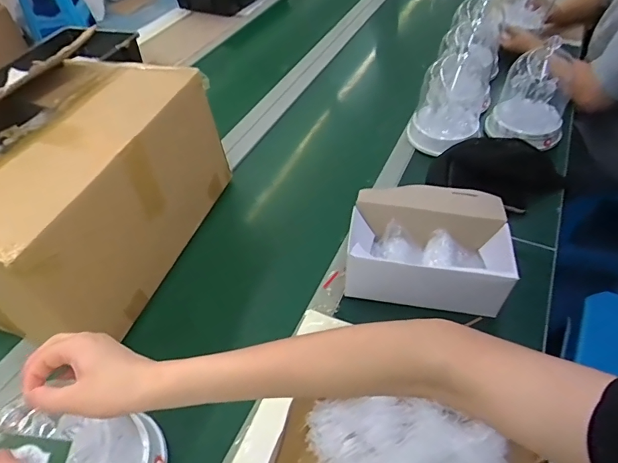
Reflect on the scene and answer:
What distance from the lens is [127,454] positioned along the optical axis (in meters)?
0.503

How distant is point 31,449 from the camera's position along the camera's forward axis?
0.368 meters

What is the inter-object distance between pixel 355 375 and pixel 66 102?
0.616 meters

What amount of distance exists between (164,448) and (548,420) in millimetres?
451

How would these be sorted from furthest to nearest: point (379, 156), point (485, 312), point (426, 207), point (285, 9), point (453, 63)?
point (285, 9) → point (379, 156) → point (453, 63) → point (426, 207) → point (485, 312)

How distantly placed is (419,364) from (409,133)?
68.2 centimetres

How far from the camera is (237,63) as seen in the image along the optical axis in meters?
1.307

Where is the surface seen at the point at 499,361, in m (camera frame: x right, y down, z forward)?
(0.144, 0.099, 0.317)

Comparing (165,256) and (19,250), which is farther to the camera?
(165,256)

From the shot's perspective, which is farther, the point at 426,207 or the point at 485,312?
the point at 426,207

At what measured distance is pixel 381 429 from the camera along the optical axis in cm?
50.5

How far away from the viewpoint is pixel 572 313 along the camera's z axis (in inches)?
37.38

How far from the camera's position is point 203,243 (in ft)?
2.451

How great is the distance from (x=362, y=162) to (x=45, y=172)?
56.4 centimetres

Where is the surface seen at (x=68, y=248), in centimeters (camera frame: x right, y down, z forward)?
(-29.1, 2.1, 50.5)

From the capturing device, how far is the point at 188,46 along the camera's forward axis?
133.5 centimetres

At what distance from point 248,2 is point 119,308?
131.6 cm

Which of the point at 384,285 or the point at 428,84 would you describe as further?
the point at 428,84

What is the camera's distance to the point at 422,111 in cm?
91.7

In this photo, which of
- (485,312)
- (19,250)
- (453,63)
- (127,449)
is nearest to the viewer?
(19,250)

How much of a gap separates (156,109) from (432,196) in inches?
17.95

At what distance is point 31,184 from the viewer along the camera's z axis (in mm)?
523

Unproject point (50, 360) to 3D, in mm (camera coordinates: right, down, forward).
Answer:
(-246, 124, 397)
